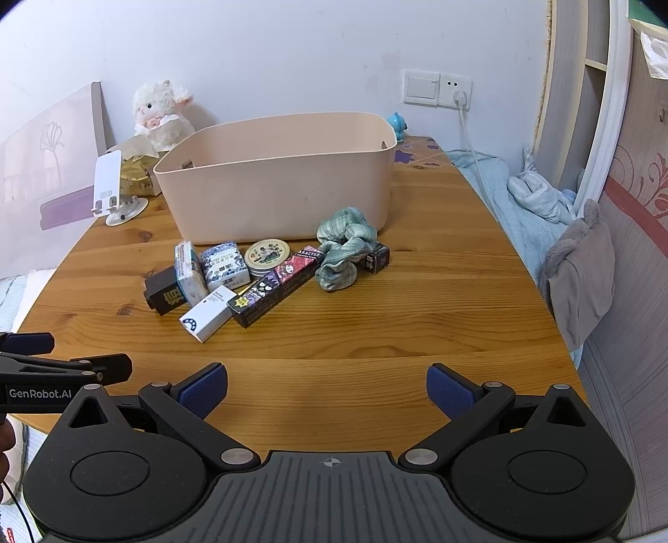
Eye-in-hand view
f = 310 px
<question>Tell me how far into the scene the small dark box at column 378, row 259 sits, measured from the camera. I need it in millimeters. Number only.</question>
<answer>331</answer>
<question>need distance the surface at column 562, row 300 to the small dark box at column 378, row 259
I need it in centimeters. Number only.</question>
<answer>36</answer>
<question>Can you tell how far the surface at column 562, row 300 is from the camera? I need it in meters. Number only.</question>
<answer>0.42</answer>
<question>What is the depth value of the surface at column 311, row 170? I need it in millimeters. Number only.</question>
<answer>304</answer>
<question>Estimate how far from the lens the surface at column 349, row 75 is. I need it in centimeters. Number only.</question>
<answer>59</answer>
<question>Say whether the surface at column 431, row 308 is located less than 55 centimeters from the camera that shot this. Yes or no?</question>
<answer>Yes</answer>
